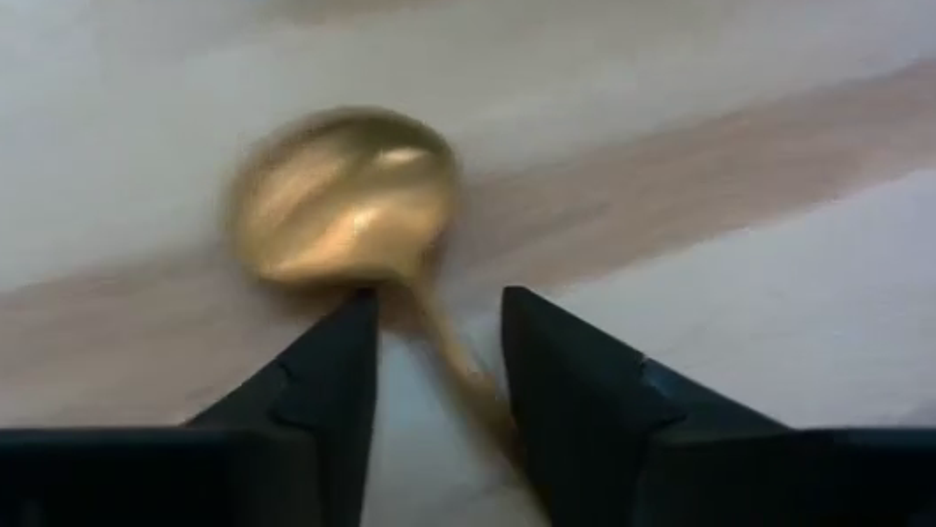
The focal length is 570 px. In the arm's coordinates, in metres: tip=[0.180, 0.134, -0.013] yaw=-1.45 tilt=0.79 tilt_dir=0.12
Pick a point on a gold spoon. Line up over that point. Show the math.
Gold spoon: pixel (341, 208)
Spot straight below the gripper: (441, 314)
Gap right in the picture: about -0.019 m
Gap up in the picture: about 0.015 m
Picture right, in the arm's axes = (cos(yaw), sin(yaw)) = (cos(-1.45), sin(-1.45)) = (0.121, -0.993)
Picture up, in the arm's axes = (-sin(yaw), cos(yaw)) = (0.993, 0.121)
Move = gap right * picture right + gap up * picture up = -0.019 * (0.121, -0.993) + 0.015 * (0.993, 0.121) = (0.013, 0.021) m
Target = tip + move = (0.180, 0.134) + (0.013, 0.021) = (0.193, 0.155) m
Length of the move = sqrt(0.013^2 + 0.021^2) = 0.025 m
Lined up already (within 0.02 m)? 0.025 >= 0.02, so no
